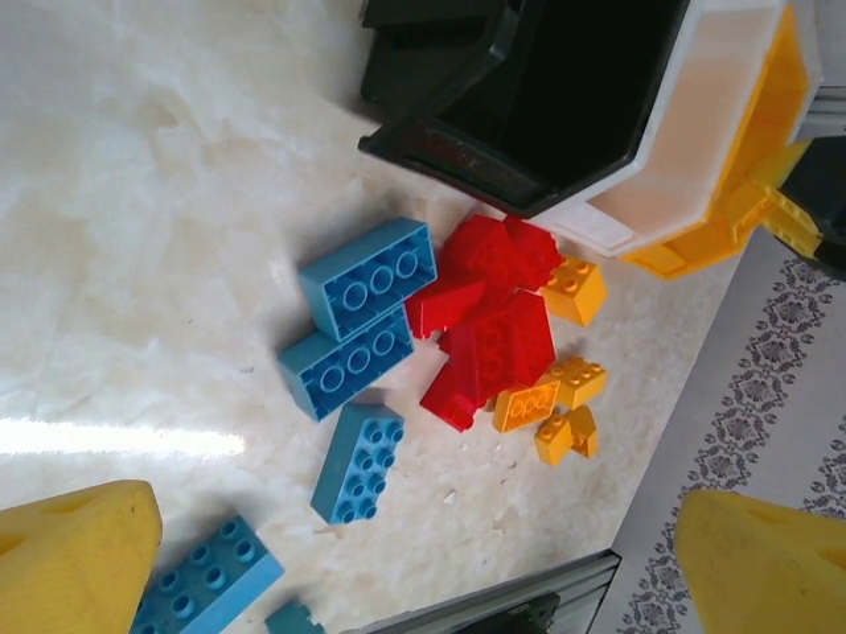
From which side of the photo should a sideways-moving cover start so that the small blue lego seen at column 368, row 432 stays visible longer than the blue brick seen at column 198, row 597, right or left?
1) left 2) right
1
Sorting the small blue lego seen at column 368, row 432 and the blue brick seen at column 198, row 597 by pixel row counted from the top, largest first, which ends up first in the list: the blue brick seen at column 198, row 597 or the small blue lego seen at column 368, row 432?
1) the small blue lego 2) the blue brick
2
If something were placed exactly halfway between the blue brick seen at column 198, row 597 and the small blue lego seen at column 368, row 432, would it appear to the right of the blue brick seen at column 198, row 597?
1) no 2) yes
2
